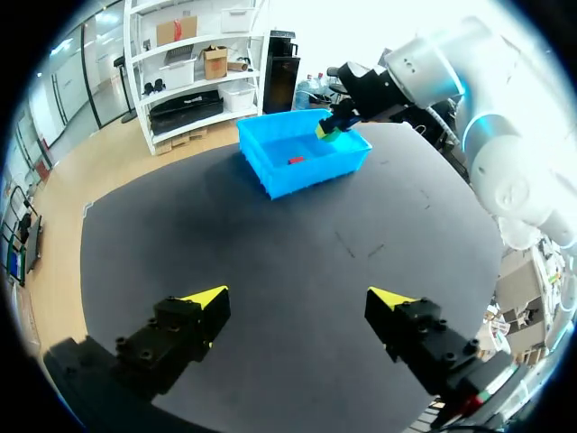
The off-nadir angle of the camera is 34°.
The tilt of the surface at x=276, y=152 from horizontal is 4°.
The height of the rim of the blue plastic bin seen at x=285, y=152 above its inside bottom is 6.8 cm.
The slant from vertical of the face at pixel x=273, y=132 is 6°.
